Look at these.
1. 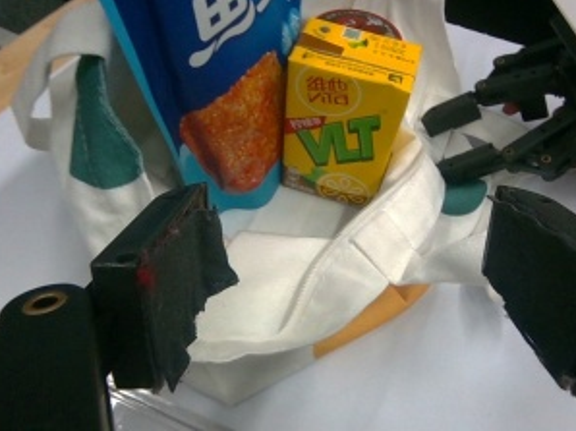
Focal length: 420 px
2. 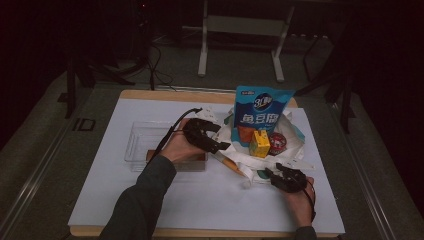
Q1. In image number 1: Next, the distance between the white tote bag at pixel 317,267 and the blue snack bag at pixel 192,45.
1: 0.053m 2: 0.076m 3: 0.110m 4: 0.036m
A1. 3

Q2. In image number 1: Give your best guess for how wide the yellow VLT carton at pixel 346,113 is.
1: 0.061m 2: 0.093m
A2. 1

